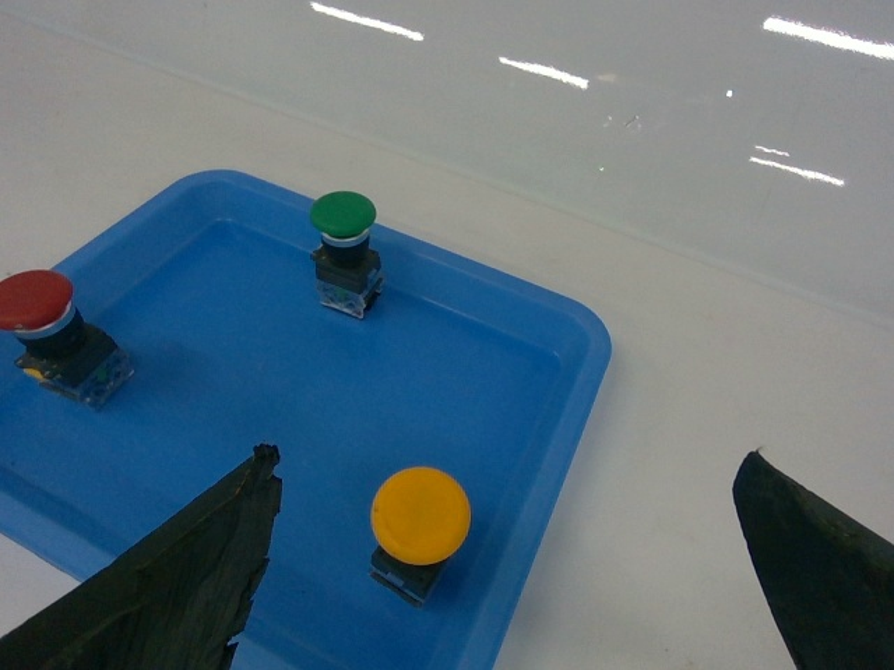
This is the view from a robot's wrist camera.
(1) Suppose the image is cut in two down the middle and only the right piece is saved. Is the red button seen at (35, 296) in the saved piece?
Solution: No
(2) If this image were shown on a transparent display and viewed from its back, is the yellow button seen at (421, 505) to the right or left of the red button seen at (35, 296)?
Solution: Left
